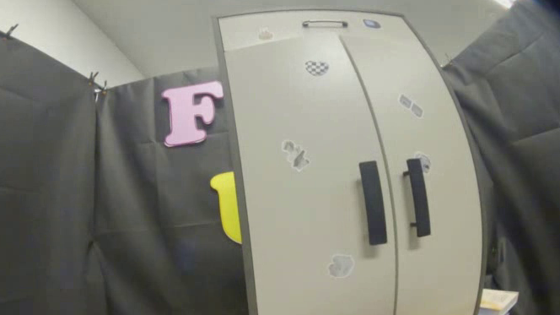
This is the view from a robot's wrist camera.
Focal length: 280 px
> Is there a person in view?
No, there's no person in view.
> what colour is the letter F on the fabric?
Pink
> Does the gap between the lens and the shoe cabinet near (357, 185) exceed 30 cm?
Yes.
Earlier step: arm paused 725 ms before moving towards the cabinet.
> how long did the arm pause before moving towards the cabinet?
It paused for 725 ms.
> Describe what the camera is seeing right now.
A tall, light-coloured cabinet with dark handles and scattered stickers fills much of the view, appearing tilted and curved by the lens. Dark fabric hangs around it, with a letter F and a partly hidden second letter shape on the left. A bit of something light sits at the lower right edge.
> Is the gap between the camera and the spot at pixel (206, 247) smaller than 70 cm?
No.
